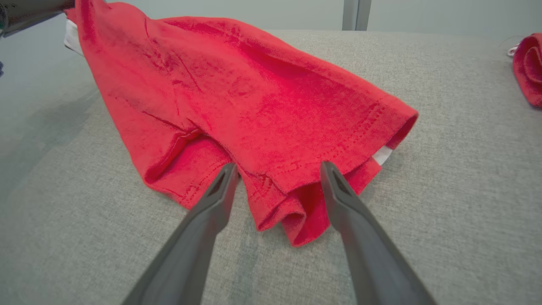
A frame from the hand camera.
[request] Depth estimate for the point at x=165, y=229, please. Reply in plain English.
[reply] Relative to the camera, the point at x=165, y=229 sits at a depth of 5.2 in.
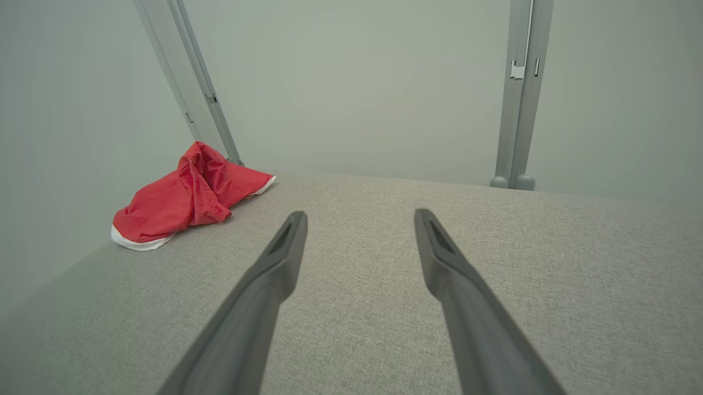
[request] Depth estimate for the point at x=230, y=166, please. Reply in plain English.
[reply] Relative to the camera, the point at x=230, y=166 sits at a depth of 18.3 in.
